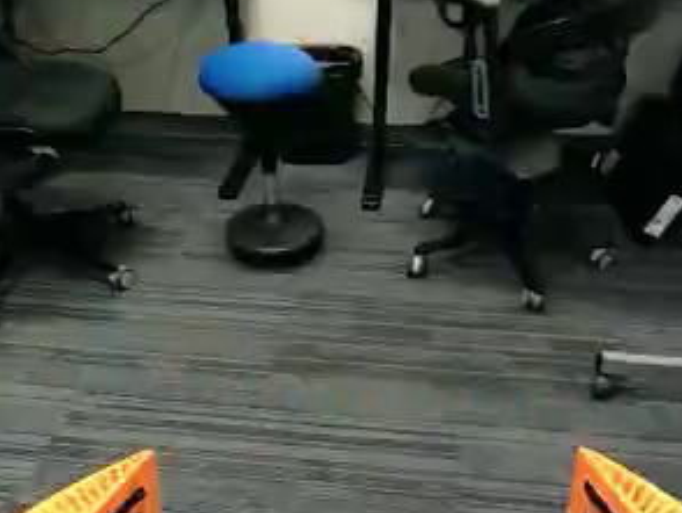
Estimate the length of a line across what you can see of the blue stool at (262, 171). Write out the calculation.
Physical size ~ 61.6 cm
Endpoints: (258, 42), (265, 265)
Apparent size = sqrt((265 - 258)**2 + (265 - 42)**2) = 223 px
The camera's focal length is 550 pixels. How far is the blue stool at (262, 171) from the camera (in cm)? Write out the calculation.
Depth = focal length * physical size / apparent size = 550 * 61.6 / 223 = 151.9 cm
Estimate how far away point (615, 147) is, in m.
2.233
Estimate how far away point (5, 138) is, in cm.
129.3
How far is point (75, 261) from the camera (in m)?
1.787
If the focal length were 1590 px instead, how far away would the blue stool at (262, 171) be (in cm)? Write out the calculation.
Depth = focal length * physical size / apparent size = 1590 * 61.6 / 223 = 439.2 cm
